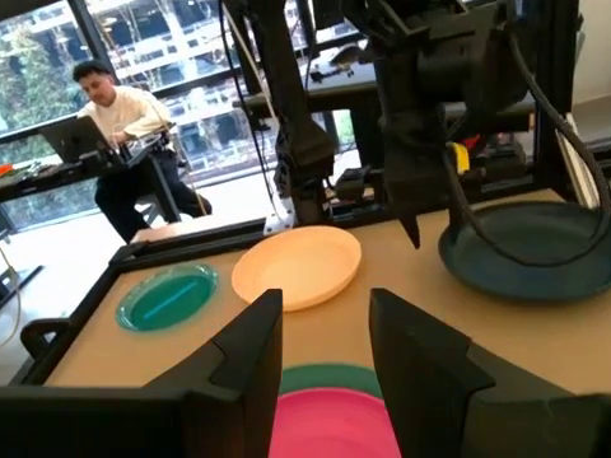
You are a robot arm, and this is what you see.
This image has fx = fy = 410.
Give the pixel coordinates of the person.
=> (x=124, y=121)
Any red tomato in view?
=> No.
